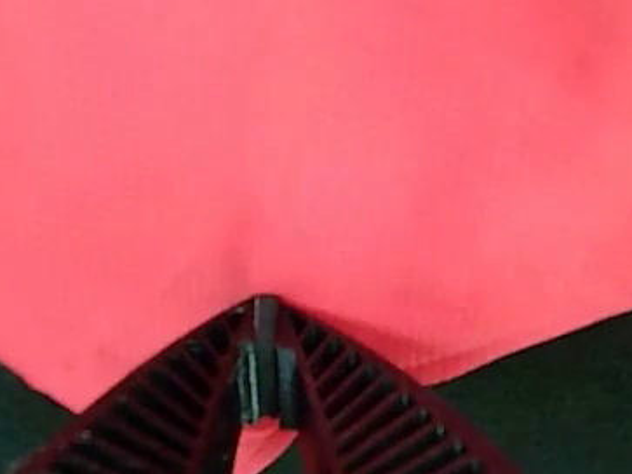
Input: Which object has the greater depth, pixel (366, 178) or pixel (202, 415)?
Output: pixel (366, 178)
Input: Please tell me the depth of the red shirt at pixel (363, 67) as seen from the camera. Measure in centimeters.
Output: 11.7 centimeters
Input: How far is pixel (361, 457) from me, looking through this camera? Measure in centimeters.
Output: 9.6 centimeters
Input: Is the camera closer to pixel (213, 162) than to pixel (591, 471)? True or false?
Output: true
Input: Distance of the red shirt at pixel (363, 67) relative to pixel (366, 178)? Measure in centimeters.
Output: 1.8 centimeters
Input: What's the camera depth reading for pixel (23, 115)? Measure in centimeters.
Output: 12.0 centimeters
